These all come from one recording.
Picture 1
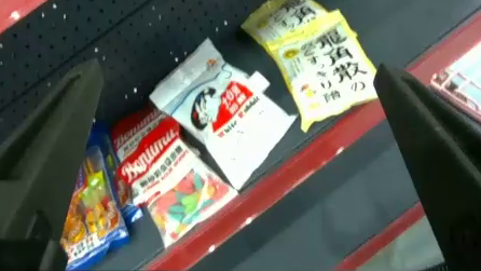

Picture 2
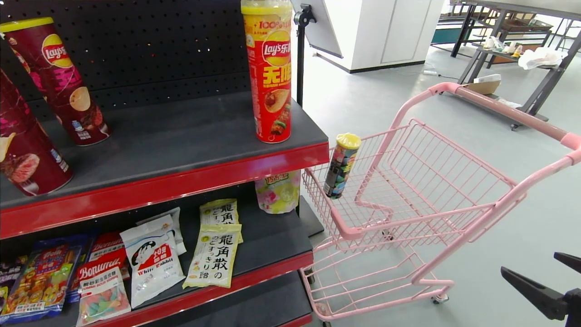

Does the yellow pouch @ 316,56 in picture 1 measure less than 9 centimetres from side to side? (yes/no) No.
